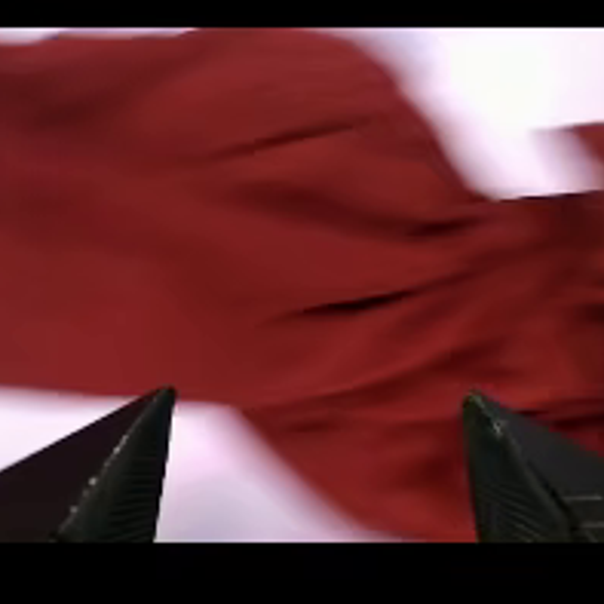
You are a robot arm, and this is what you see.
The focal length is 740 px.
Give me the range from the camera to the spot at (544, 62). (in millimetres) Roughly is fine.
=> about 359 mm
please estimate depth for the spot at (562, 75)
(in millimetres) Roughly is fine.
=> about 360 mm
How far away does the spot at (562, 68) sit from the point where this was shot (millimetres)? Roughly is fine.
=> about 360 mm
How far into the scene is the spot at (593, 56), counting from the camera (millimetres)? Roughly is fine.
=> about 363 mm
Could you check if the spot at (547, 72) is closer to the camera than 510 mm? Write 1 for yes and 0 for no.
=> 1
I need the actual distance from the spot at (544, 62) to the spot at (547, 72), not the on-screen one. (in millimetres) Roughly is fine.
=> about 5 mm
